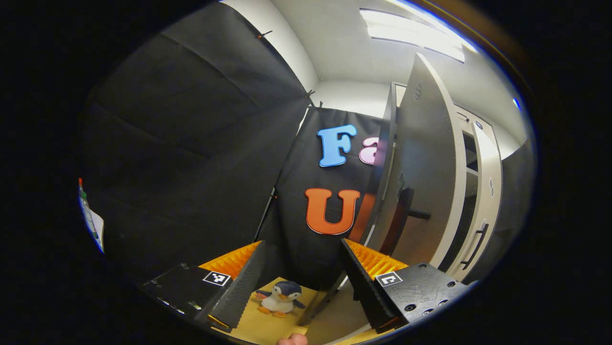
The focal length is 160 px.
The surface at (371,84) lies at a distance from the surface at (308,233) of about 253.8 centimetres.
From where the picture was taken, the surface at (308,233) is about 87.6 centimetres away.
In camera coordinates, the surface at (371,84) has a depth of 189.4 centimetres.
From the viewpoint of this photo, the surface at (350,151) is 101.2 centimetres away.
